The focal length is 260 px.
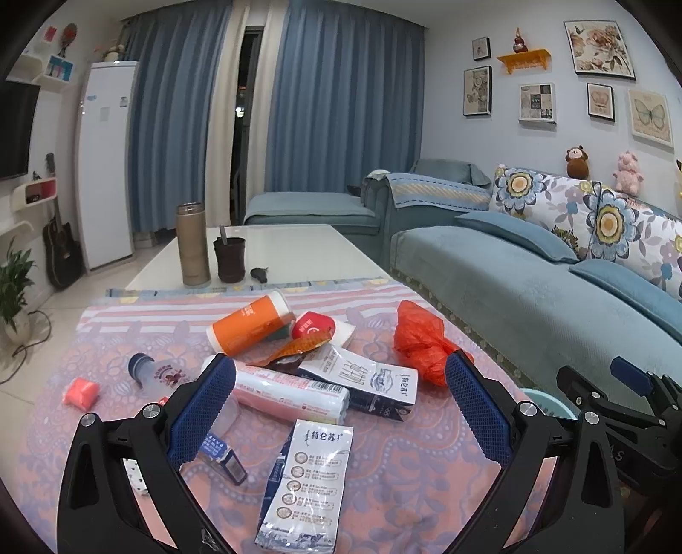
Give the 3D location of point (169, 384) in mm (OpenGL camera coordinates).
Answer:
(-180, -108, -218)

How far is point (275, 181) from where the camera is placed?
7.101 feet

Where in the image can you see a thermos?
(193, 243)

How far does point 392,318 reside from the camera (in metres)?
0.462

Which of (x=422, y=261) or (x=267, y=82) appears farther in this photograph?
(x=267, y=82)

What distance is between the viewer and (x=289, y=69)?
1748mm

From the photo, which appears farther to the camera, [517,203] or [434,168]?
[434,168]

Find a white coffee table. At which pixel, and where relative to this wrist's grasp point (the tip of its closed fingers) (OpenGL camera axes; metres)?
[290,252], offset (-0.158, 0.128, -0.682)

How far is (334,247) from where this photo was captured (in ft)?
2.891

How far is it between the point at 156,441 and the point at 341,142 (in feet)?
8.169

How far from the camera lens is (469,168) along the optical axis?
168.6 centimetres

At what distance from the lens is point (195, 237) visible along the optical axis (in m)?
0.501

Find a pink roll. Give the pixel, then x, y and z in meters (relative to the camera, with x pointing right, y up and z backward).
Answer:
(290, 392), at (-0.049, -0.109, -0.238)

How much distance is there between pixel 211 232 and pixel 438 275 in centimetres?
93.7

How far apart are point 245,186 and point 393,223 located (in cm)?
148.0

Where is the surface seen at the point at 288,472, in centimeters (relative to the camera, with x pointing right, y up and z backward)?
(-4.3, -15.8, -17.1)

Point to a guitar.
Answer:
(62,252)

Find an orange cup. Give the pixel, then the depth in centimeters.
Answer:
[249,326], 31.6 centimeters

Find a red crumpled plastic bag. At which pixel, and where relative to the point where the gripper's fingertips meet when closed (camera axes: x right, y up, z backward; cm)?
(420, 341), offset (9.8, -3.8, -17.5)

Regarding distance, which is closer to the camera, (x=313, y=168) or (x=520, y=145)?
(x=520, y=145)

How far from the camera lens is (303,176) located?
7.244ft

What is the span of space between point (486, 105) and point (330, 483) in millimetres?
2270

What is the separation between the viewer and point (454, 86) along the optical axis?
170.1cm
